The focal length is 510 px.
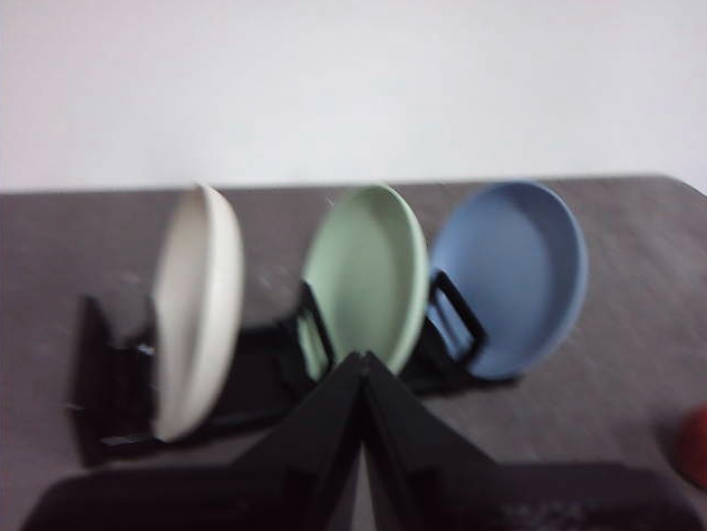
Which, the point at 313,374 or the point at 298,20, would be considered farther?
the point at 298,20

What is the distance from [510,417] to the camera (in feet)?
1.628

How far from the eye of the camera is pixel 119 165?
26.90 inches

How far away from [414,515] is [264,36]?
666 millimetres

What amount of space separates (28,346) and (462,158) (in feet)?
2.200

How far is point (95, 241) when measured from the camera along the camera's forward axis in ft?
1.998

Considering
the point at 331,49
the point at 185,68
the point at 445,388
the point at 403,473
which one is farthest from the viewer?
the point at 331,49

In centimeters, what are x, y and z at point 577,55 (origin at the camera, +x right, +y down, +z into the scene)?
(35.5, -33.4, 80.4)

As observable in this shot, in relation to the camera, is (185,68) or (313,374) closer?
(313,374)

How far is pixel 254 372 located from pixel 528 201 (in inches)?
12.38

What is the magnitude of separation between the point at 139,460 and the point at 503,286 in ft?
1.203

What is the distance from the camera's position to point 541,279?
48.2 cm

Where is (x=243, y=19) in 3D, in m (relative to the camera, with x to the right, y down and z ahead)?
(-0.133, -0.298, 0.620)

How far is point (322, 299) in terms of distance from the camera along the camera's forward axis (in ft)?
1.662

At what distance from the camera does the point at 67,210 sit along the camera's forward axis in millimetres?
646

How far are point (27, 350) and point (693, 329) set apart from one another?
75.4cm

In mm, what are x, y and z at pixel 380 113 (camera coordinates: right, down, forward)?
(41, -228, 757)

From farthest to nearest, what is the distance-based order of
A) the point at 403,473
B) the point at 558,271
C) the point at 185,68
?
the point at 185,68 → the point at 558,271 → the point at 403,473

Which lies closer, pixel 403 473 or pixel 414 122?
pixel 403 473

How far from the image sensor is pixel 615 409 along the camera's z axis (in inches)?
20.56

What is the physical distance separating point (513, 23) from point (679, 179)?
1.873 feet

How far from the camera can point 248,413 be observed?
1.429ft

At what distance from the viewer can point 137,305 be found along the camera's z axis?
21.27 inches
